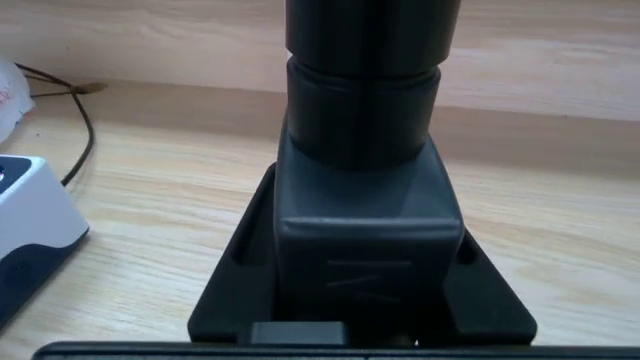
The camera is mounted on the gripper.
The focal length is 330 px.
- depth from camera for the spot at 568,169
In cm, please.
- 31.8cm
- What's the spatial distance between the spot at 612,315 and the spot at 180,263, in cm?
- 27.9cm
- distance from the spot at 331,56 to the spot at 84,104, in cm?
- 50.4cm
